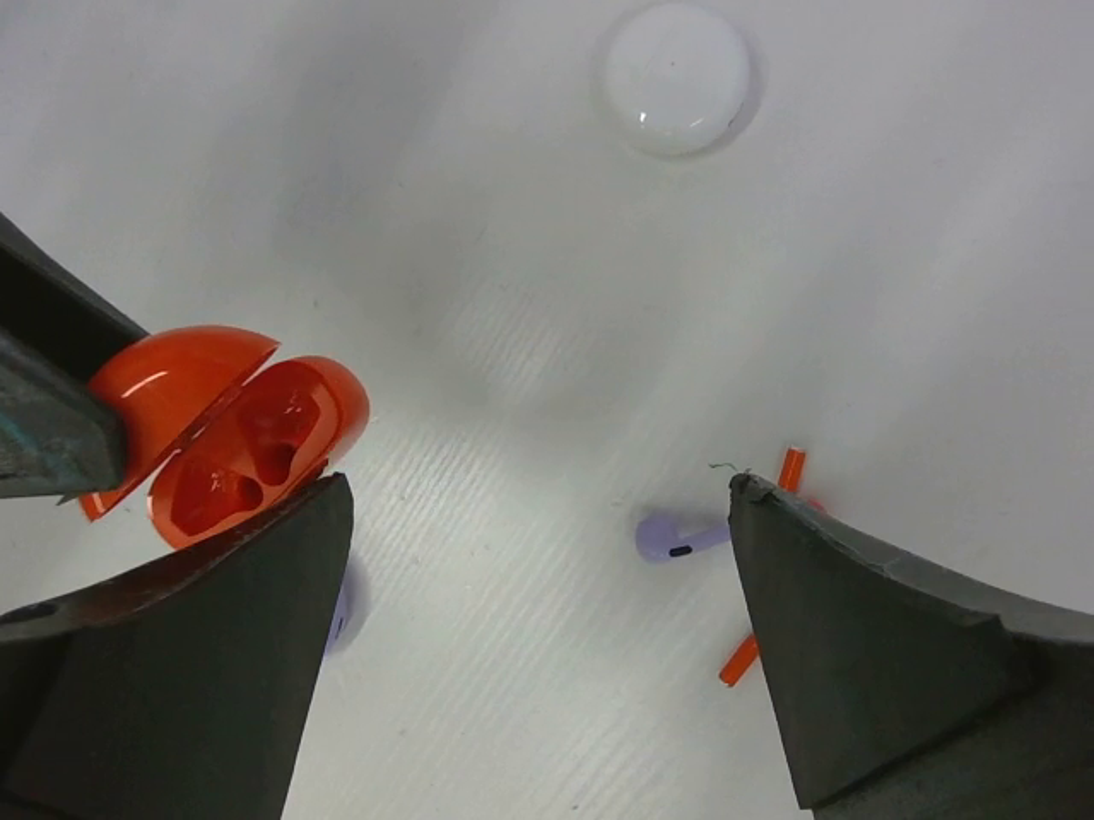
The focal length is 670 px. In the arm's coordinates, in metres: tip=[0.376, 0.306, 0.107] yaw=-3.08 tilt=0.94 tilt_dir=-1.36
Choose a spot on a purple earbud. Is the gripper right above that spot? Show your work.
Purple earbud: pixel (658, 542)
Going straight down, the gripper lands at: (592, 466)
Offset right in the image ~ 0.025 m
Offset up in the image ~ -0.025 m
Image right, in the arm's axes = (cos(yaw), sin(yaw)) = (cos(-3.08), sin(-3.08)) = (-0.998, -0.062)
Image up, in the arm's axes = (-sin(yaw), cos(yaw)) = (0.062, -0.998)
Move = offset right * image right + offset up * image up = 0.025 * (-0.998, -0.062) + (-0.025) * (0.062, -0.998) = (-0.026, 0.023) m
Goal = tip + move = (0.376, 0.306) + (-0.026, 0.023) = (0.350, 0.329) m
Distance to move = sqrt((-0.026)**2 + 0.023**2) = 0.035 m
Lined up (within 0.02 m)? 0.035 >= 0.02, so no
